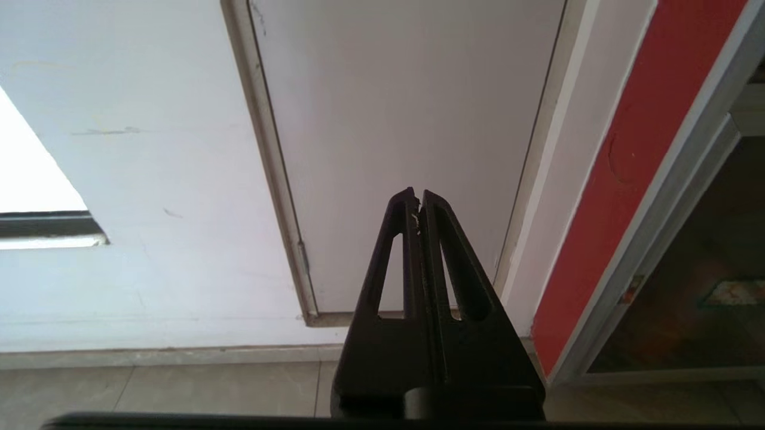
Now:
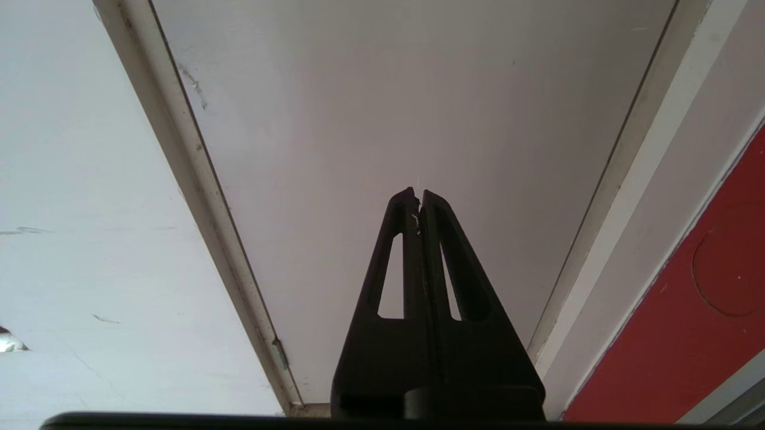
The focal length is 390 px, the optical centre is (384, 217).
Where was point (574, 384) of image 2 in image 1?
[539, 289]
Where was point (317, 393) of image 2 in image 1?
[330, 302]
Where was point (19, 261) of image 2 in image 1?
[119, 157]
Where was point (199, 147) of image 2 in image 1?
[258, 65]
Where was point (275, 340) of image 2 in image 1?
[299, 243]
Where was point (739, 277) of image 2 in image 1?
[632, 158]
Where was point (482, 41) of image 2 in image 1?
out of view
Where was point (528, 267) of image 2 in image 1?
[496, 174]
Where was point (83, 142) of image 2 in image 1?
[182, 57]
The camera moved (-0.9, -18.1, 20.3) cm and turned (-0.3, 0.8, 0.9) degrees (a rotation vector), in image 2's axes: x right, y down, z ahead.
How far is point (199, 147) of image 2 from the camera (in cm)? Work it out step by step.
Match in image 1: (258, 65)
Lens distortion: small
With the camera's turn undone = (258, 65) rotated by (0.3, -0.8, -0.9) degrees = (249, 64)
Parallax in y = 64 − 147 = -83 px
Pixels from centre = 64 − 217 = -153 px
Depth = (focal length × move down − pixels from centre × move ahead) / parallax = (390 × (-18.1) − (-153) × 20.3) / (-83) = (-7059 − (-3105.9)) / (-83) = -3953.1 / (-83) = 47.6 cm
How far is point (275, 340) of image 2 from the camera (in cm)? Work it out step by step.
Match in image 1: (299, 243)
Lens distortion: small
With the camera's turn undone = (299, 243) rotated by (0.3, -0.8, -0.9) degrees = (294, 242)
Parallax in y = 242 − 340 = -98 px
Pixels from centre = 242 − 217 = 25 px
Depth = (focal length × move down − pixels from centre × move ahead) / parallax = (390 × (-18.1) − 25 × 20.3) / (-98) = (-7059 − 507.5) / (-98) = -7566.5 / (-98) = 77.2 cm
